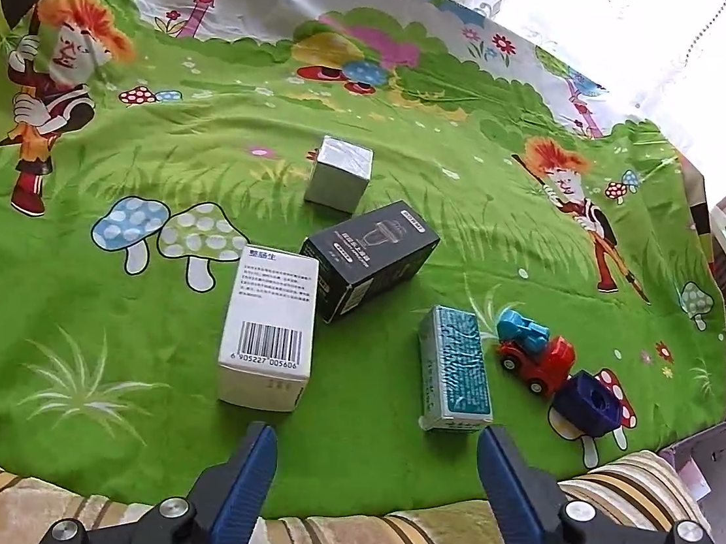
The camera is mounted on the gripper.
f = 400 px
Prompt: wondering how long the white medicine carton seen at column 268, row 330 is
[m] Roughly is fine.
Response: 0.08 m

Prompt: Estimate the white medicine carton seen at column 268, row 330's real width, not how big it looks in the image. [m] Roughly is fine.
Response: 0.04 m

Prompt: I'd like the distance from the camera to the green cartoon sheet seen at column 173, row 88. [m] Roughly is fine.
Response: 0.31 m

